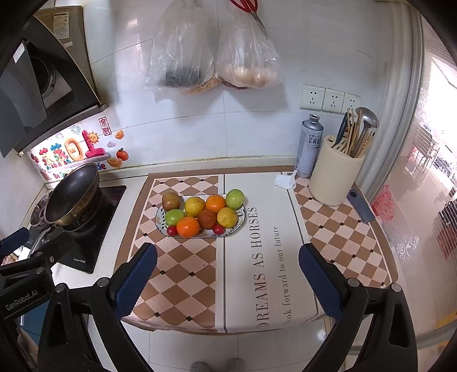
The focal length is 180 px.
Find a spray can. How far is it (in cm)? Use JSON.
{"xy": [309, 146], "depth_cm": 54.8}
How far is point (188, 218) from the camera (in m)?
0.460
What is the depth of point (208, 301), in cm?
36.6
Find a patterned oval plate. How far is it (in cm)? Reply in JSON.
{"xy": [238, 222], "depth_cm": 50.0}
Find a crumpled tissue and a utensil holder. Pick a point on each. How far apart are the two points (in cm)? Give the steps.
Crumpled tissue: pixel (285, 181), depth ≈ 62.3 cm
Utensil holder: pixel (334, 174), depth ≈ 46.1 cm
Difference across the image ≈ 10.9 cm
Depth difference = 62.3 − 46.1 = 16.2 cm
Distance = √(difference across the image² + depth difference²) = √(10.9² + 16.2²) = 19.5 cm
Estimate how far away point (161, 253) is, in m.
0.460
